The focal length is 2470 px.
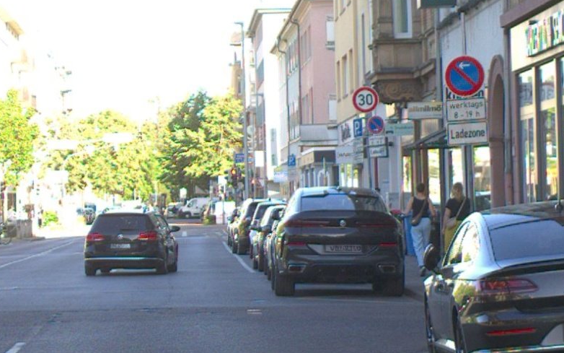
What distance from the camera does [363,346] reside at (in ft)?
83.3

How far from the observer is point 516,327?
18.0 meters

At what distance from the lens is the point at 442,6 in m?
61.9

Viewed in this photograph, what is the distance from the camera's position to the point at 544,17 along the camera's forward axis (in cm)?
4277

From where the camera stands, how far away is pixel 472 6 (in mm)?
55364
